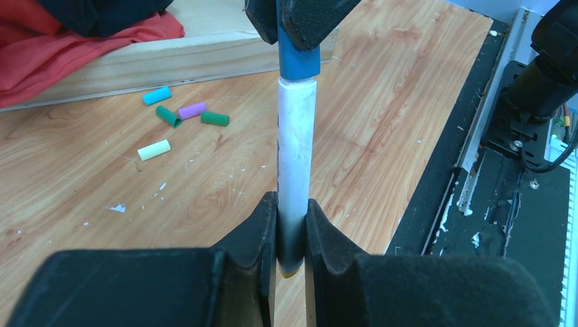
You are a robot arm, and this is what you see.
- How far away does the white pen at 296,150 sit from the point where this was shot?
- 98 millimetres
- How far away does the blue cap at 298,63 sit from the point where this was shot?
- 83 millimetres
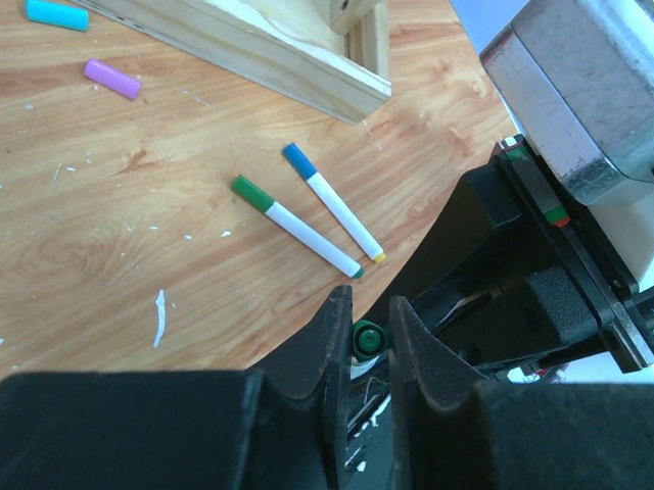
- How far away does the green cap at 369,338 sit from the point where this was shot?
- 132 millimetres
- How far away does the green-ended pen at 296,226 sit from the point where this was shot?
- 335 millimetres
